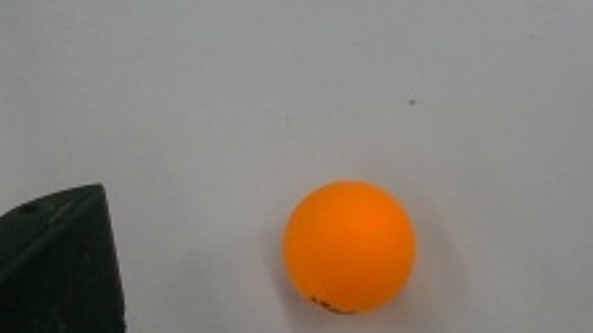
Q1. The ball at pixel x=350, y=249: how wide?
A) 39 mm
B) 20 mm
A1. A)

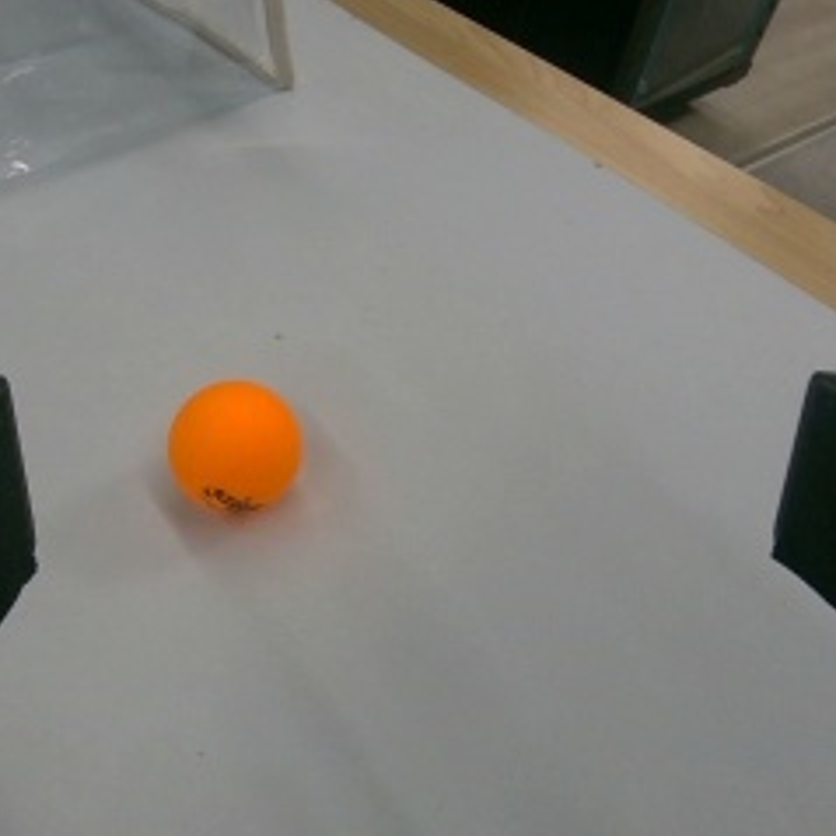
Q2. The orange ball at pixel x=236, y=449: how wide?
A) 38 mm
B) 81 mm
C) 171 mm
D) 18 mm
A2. A)

